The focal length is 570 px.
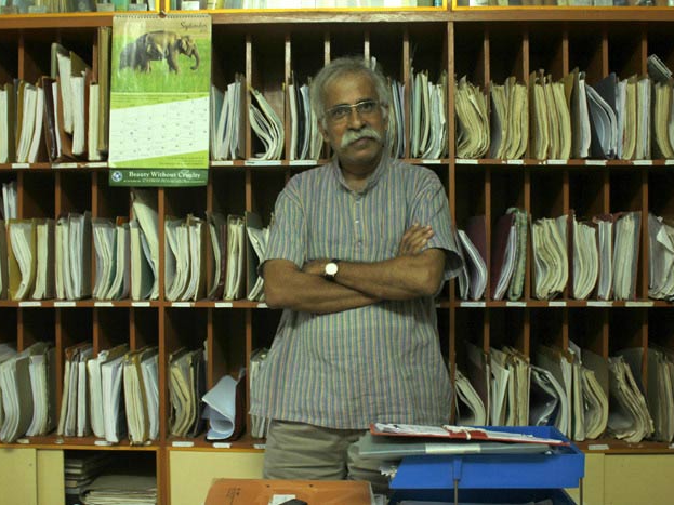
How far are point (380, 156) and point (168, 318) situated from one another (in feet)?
3.53

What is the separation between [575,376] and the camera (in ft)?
7.03

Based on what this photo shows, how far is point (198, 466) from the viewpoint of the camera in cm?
219

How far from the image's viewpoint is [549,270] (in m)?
2.18

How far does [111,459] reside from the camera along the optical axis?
257cm

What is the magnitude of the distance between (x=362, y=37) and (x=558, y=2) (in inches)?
30.1

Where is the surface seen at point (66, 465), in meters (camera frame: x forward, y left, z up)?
(2.30, 1.09, -0.86)

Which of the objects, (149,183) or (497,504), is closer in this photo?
(497,504)

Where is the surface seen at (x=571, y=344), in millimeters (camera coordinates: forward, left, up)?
(2299, -945, -370)

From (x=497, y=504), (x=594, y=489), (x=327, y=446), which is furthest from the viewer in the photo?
(x=594, y=489)

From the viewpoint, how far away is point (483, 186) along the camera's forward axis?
95.2 inches

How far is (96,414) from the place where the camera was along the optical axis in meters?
2.23

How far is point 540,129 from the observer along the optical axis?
7.09 ft

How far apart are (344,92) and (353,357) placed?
822 millimetres

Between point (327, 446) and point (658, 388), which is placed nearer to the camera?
point (327, 446)

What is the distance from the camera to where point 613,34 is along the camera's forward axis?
2279 mm

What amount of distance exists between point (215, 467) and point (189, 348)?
598 millimetres

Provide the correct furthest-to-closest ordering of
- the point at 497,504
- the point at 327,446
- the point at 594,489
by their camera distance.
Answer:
the point at 594,489, the point at 327,446, the point at 497,504

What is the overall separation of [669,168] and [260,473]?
2018 millimetres

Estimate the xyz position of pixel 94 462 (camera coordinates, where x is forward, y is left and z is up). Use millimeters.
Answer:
(2386, 1016, -880)

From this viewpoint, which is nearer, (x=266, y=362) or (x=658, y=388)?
(x=266, y=362)

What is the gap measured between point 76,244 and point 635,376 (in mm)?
2278

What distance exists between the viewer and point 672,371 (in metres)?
2.15
